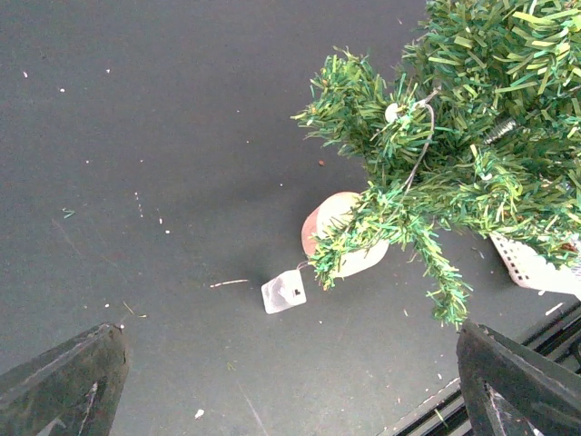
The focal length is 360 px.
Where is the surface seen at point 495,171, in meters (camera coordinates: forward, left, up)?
(0.173, -0.099, 0.024)

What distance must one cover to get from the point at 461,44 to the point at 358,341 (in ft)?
1.115

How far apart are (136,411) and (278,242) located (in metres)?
0.224

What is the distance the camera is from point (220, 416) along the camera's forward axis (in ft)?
1.151

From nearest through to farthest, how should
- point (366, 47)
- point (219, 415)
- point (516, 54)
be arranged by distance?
point (516, 54) < point (219, 415) < point (366, 47)

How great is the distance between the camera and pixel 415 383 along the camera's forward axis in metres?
0.428

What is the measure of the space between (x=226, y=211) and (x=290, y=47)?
294mm

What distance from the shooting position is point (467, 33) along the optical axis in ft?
0.569

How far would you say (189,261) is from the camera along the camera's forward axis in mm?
392

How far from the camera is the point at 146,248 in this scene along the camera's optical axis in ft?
1.254

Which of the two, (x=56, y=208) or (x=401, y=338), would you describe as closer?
(x=56, y=208)

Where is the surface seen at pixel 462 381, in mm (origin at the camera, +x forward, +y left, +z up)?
(93, -45, -42)

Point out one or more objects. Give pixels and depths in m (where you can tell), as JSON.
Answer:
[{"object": "tree", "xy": [463, 136]}, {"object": "tag", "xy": [285, 291], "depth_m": 0.343}]

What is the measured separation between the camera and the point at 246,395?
0.365 m

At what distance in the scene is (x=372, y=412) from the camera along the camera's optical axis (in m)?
0.400

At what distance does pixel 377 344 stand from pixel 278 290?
15.7 centimetres

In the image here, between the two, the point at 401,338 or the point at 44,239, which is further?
the point at 401,338

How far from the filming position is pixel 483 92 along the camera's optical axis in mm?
176
